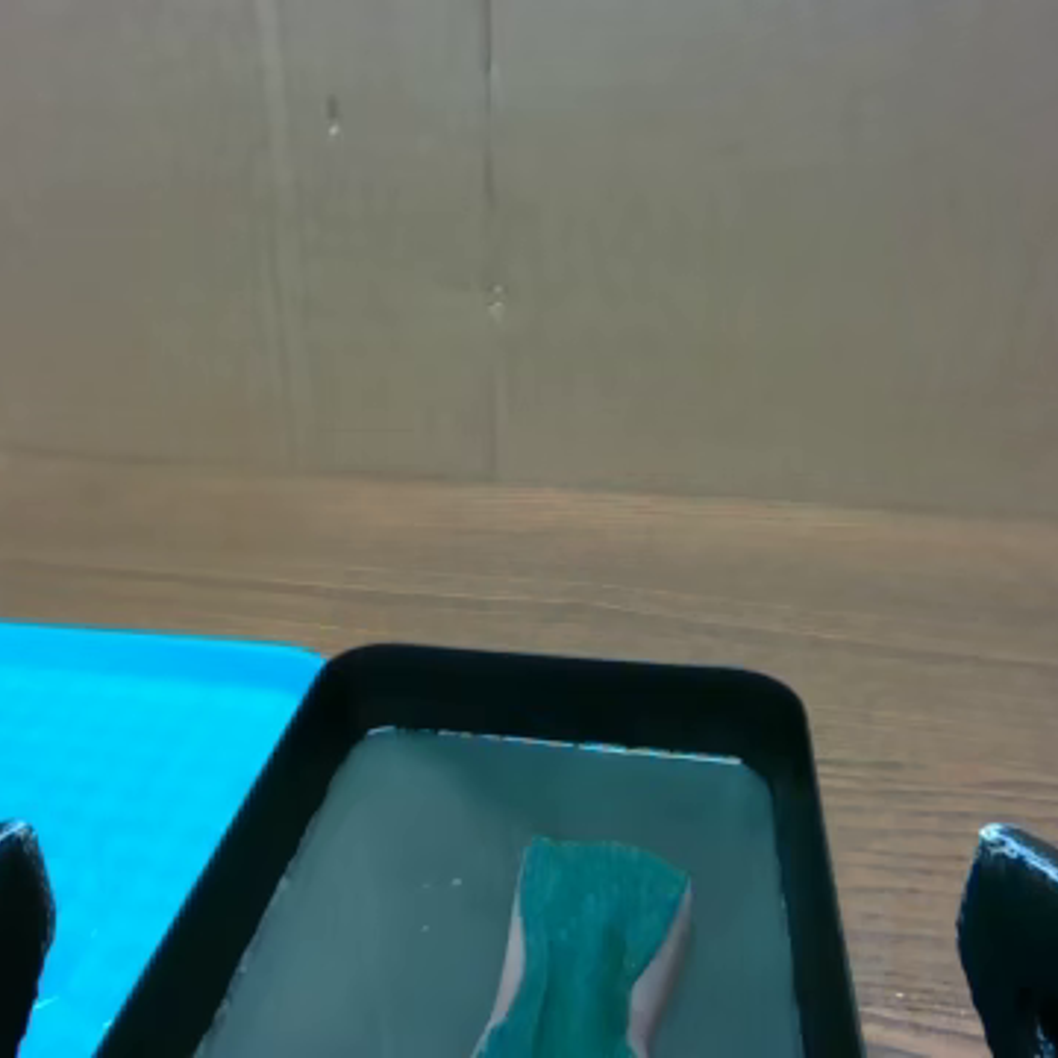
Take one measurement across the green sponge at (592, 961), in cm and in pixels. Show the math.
Actual size ≈ 4.4 cm
Edges: (516, 942), (667, 980)
Size in pixels = √((667 − 516)² + (980 − 942)²) = 156 px
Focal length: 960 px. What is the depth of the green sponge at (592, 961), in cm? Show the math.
Distance from the camera = focal length × actual size / size in pixels = 960 × 4.4 / 156 = 27.1 cm
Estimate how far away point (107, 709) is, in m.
0.427
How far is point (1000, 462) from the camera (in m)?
0.581
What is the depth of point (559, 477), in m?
0.651
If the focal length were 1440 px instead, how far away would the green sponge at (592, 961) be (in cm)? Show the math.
Distance from the camera = focal length × actual size / size in pixels = 1440 × 4.4 / 156 = 40.6 cm
